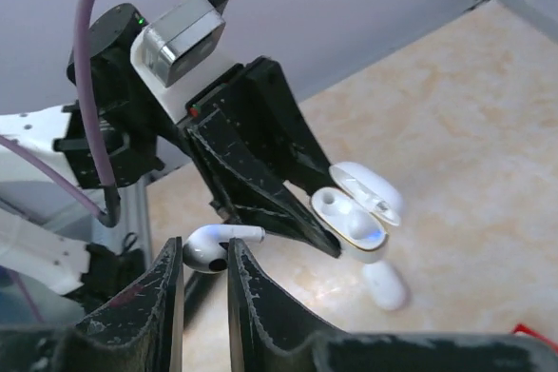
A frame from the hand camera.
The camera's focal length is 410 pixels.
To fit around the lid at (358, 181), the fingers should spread 19 mm.
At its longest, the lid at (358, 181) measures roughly 45 mm.
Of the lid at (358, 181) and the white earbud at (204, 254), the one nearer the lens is the white earbud.
